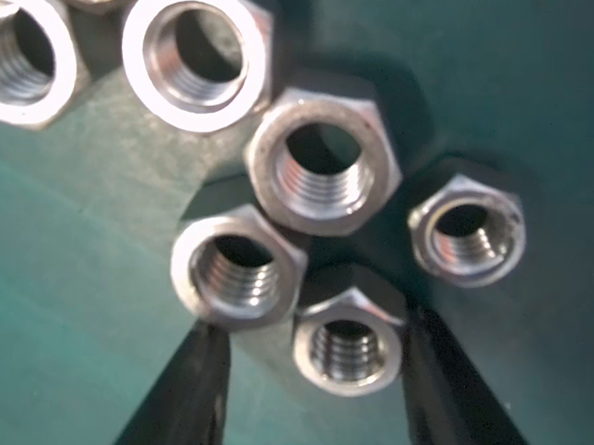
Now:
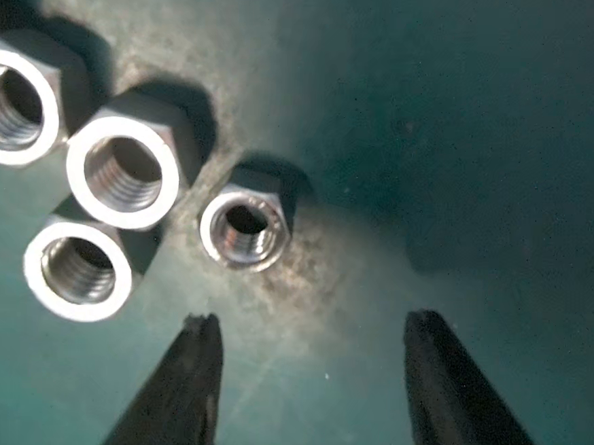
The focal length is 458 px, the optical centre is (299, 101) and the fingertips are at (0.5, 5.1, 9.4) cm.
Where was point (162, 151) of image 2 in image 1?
[368, 134]
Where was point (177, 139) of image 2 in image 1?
[381, 121]
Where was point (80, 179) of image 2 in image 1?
[267, 159]
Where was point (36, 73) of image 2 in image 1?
[245, 15]
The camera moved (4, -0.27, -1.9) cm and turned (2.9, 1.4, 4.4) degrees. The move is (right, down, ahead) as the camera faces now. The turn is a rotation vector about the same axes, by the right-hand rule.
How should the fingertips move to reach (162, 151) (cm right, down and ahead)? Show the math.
In image 1: (368, 134)
Lens distortion: small
Without the rotation = (368, 134) rotated by (-2.9, -1.4, -4.4) degrees = (360, 152)
Parallax in x = 360 - 162 = 198 px
Pixels from centre = 360 - 299 = 61 px
Depth = (focal length * move right - pixels from centre * move ahead) / parallax = (458 * 4 - 61 * (-1.9)) / 198 = (1832 - (-115.9)) / 198 = 1947.9 / 198 = 9.8 cm
Right of the camera = (x - centre x) * depth / focal length = (162 - 299) * 9.8 / 458 = -2.9 cm
Down from the camera = (y - centre y) * depth / focal length = (151 - 101) * 9.8 / 458 = 1.1 cm
From the fingertips = (right, down, depth) - fingertips = (-2.9, 1.1, 9.8) - (0.5, 5.1, 9.4) = (-3.4, -4.0, 0.4) cm
Between the fingers? no
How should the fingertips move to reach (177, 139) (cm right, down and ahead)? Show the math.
In image 1: (381, 121)
Lens distortion: small
Without the rotation = (381, 121) rotated by (-2.9, -1.4, -4.4) degrees = (372, 138)
Parallax in x = 372 - 177 = 195 px
Pixels from centre = 372 - 299 = 73 px
Depth = (focal length * move right - pixels from centre * move ahead) / parallax = (458 * 4 - 73 * (-1.9)) / 195 = (1832 - (-138.7)) / 195 = 1970.7 / 195 = 10.1 cm
Right of the camera = (x - centre x) * depth / focal length = (177 - 299) * 10.1 / 458 = -2.7 cm
Down from the camera = (y - centre y) * depth / focal length = (139 - 101) * 10.1 / 458 = 0.8 cm
From the fingertips = (right, down, depth) - fingertips = (-2.7, 0.8, 10.1) - (0.5, 5.1, 9.4) = (-3.2, -4.3, 0.7) cm
Between the fingers? no
